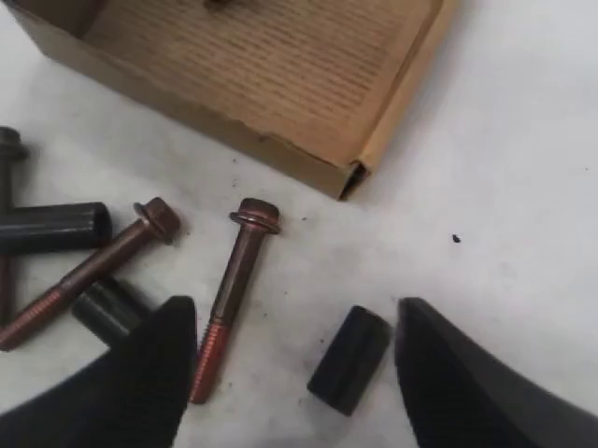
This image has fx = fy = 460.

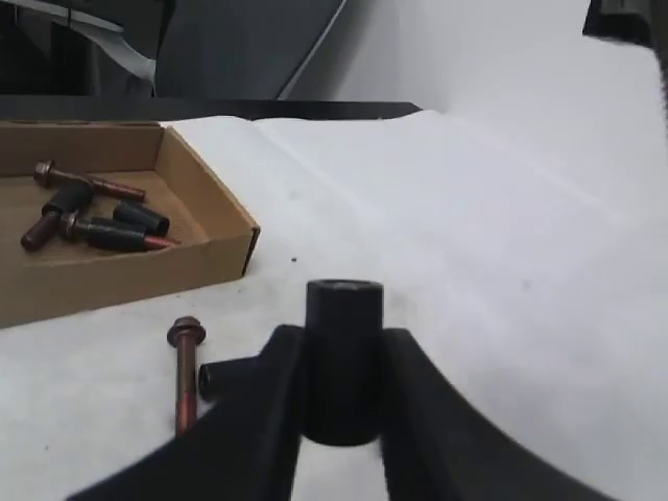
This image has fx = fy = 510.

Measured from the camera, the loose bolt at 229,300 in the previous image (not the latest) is 6.5 inches away.
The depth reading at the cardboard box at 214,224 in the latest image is 14.6 inches.
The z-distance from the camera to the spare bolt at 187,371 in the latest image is 10.4 inches.
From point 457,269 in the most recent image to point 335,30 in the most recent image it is 26.9 inches.
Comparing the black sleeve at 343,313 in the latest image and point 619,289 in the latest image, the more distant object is point 619,289 in the latest image.
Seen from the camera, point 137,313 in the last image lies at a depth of 11.8 inches.
